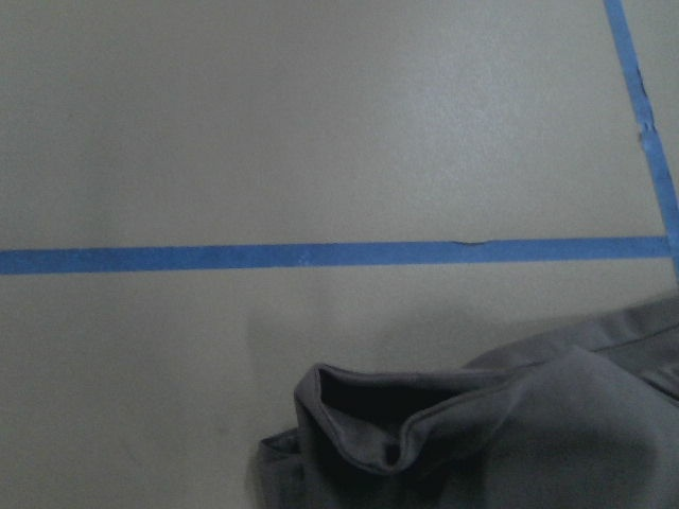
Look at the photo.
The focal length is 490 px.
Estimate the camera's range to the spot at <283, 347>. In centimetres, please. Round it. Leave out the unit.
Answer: 19
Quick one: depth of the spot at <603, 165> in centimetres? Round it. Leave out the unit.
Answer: 23
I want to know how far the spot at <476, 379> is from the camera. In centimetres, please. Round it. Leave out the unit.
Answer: 19
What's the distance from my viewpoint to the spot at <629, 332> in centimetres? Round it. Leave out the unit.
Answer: 21
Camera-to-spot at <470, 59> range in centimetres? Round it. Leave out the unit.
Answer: 24
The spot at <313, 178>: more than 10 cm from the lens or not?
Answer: Yes.
